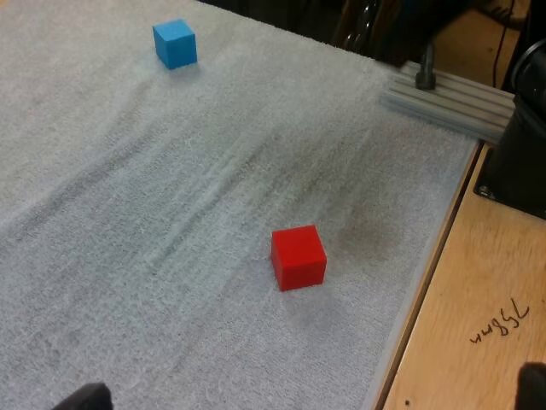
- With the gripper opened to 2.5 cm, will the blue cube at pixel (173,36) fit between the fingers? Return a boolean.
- False
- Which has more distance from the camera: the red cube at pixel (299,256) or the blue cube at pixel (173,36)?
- The blue cube.
